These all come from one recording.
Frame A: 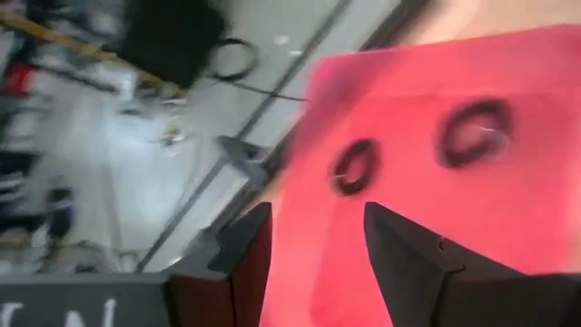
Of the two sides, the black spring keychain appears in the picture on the right.
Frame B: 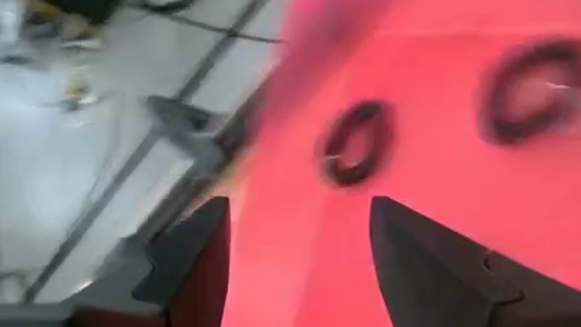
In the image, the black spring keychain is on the right.
